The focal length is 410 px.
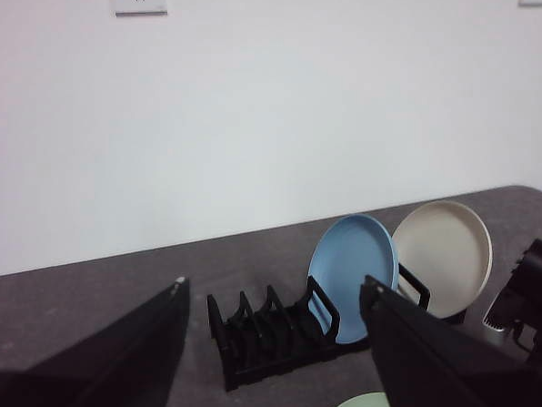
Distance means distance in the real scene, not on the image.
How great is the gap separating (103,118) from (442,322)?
800 millimetres

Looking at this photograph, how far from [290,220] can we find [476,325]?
0.458 metres

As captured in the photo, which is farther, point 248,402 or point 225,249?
point 225,249

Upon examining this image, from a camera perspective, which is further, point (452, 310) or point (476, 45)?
point (476, 45)

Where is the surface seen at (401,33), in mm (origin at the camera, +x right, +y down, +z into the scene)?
(274, -358, 873)

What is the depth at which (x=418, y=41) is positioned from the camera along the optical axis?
89.0 centimetres

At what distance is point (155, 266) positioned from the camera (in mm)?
851

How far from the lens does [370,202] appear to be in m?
1.036

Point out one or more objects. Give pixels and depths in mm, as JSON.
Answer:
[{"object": "beige plate", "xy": [442, 256], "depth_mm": 688}, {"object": "rack", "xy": [269, 338], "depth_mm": 636}]

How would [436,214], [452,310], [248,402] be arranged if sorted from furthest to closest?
1. [436,214]
2. [452,310]
3. [248,402]

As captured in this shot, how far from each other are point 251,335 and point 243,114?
44.1cm

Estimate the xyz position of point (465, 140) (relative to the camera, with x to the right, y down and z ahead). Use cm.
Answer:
(48.5, -15.7, 103.3)

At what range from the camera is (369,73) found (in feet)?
2.916

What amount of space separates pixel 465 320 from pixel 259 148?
511 mm

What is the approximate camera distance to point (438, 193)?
108.3cm

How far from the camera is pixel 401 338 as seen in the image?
0.277 feet

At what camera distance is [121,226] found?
34.46 inches

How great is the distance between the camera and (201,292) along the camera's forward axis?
2.526 feet
